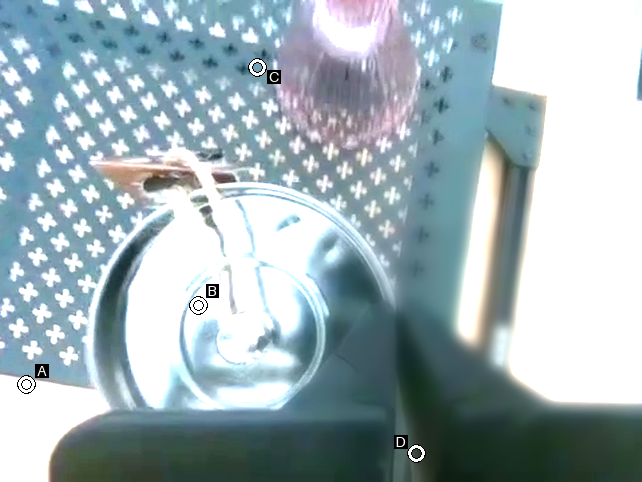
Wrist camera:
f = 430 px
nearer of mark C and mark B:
Mark B
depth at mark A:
33.0cm
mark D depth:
8.0cm
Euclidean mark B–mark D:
7.5cm
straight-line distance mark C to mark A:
28.9cm
